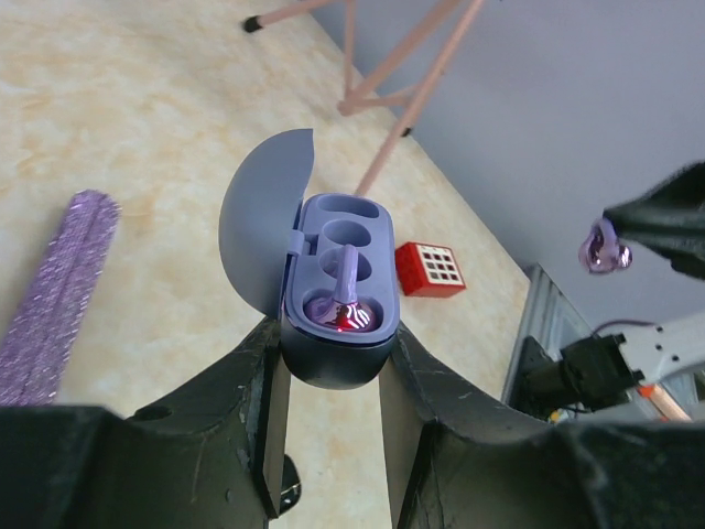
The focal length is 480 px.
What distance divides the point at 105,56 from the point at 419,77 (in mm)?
539

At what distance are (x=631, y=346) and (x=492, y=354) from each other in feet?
0.572

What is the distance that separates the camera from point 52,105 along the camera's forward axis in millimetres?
404

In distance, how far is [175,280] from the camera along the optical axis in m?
0.408

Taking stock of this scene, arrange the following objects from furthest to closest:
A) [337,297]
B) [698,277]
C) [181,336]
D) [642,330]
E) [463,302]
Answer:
[463,302], [642,330], [181,336], [698,277], [337,297]

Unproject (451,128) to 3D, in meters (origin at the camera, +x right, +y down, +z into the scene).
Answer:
(0.177, -0.246, 0.867)

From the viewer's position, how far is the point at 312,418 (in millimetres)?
437

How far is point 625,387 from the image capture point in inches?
22.75

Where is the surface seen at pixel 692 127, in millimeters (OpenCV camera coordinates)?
(505, -204, 723)

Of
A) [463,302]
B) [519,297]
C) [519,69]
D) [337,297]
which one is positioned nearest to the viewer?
[337,297]

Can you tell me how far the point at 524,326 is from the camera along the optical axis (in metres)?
0.786

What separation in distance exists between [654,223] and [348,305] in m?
0.166

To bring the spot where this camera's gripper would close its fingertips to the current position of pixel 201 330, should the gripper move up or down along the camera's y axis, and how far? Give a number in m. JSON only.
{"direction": "down", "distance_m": 0.037}

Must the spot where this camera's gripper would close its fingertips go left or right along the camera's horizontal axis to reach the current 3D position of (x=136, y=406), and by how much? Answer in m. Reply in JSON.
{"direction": "left", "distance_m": 0.152}

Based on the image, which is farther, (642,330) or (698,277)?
(642,330)

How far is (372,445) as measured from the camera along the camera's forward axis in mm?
469

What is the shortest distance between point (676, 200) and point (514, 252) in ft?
2.414

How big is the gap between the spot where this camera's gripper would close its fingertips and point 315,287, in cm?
4.3

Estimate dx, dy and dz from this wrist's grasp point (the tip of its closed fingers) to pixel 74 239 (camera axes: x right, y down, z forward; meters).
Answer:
(-0.191, -0.037, 0.178)

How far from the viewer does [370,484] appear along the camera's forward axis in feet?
1.464

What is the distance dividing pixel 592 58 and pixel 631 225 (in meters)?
0.645

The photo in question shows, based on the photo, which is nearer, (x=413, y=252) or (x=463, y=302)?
(x=413, y=252)

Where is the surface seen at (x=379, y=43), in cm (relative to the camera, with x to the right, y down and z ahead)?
(4.7, -38.9, 83.9)

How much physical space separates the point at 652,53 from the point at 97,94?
73.5 centimetres

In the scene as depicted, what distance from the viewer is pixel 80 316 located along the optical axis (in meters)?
0.315

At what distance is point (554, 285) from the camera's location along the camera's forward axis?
94.4 centimetres
